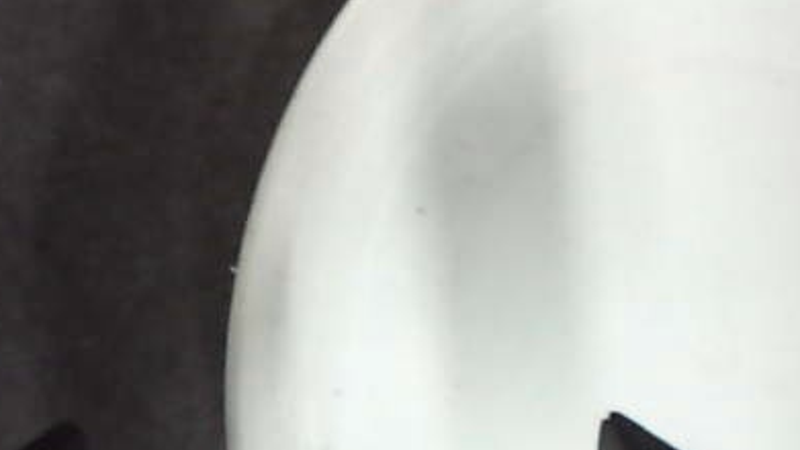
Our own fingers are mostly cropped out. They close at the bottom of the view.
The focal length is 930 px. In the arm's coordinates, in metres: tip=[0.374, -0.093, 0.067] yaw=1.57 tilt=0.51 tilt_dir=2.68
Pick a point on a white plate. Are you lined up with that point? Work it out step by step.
White plate: at (637, 285)
Where the gripper would land: (306, 418)
Gap right in the picture ≈ 0.067 m
Gap up in the picture ≈ 0.022 m
Picture right, in the arm's axes = (cos(yaw), sin(yaw)) = (cos(1.57), sin(1.57)) = (0.001, 1.000)
Picture up, in the arm's axes = (-sin(yaw), cos(yaw)) = (-1.000, 0.001)
Move = gap right × picture right + gap up × picture up = 0.067 × (0.001, 1.000) + 0.022 × (-1.000, 0.001) = (-0.022, 0.067) m
Target = tip + move = (0.374, -0.093) + (-0.022, 0.067) = (0.352, -0.026) m
Length of the move = √((-0.022)² + 0.067²) = 0.071 m
Lined up (within 0.02 m)? 0.071 ≥ 0.02, so no
